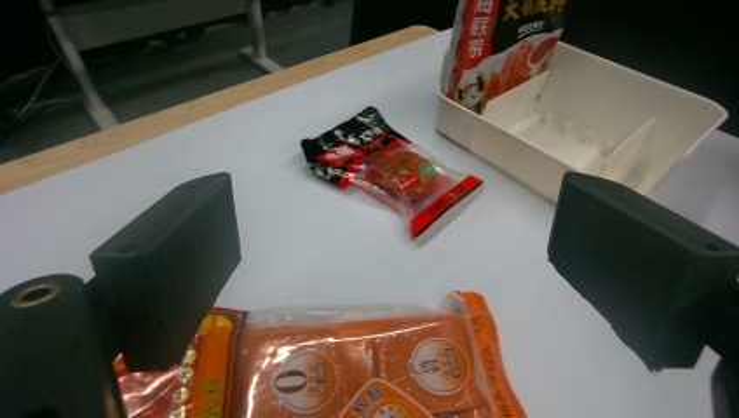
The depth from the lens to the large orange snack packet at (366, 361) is 229 mm.
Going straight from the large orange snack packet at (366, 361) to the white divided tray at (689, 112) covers 381 mm.
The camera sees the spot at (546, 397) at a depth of 240 mm.
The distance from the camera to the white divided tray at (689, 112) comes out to 358 mm.
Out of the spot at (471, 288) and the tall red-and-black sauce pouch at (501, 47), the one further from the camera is the tall red-and-black sauce pouch at (501, 47).
